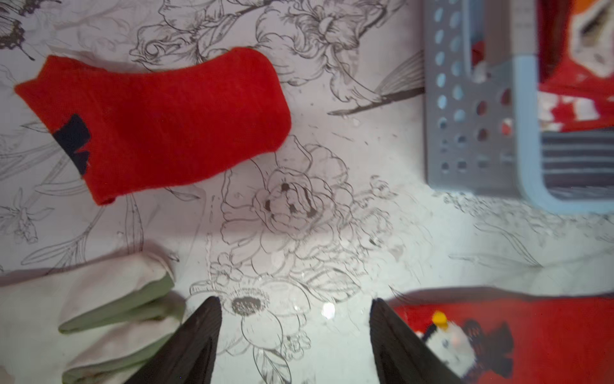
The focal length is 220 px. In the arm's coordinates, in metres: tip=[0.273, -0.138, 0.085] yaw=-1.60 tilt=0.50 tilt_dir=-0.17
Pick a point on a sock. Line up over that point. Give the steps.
Sock: pixel (158, 130)
Where the gripper would land: (289, 258)
Gap right in the image ≈ -0.093 m
Gap up in the image ≈ 0.091 m
Image right, in the arm's axes = (cos(yaw), sin(yaw)) = (cos(-1.60), sin(-1.60)) = (-0.029, -1.000)
Image up, in the arm's axes = (-sin(yaw), cos(yaw)) = (1.000, -0.029)
Move = gap right * image right + gap up * image up = -0.093 * (-0.029, -1.000) + 0.091 * (1.000, -0.029) = (0.094, 0.090) m
Target = tip + move = (0.273, -0.138) + (0.094, 0.090) = (0.367, -0.048) m
Distance to move = sqrt(0.094^2 + 0.090^2) = 0.130 m
Already lined up (within 0.02 m)? 0.130 >= 0.02, so no
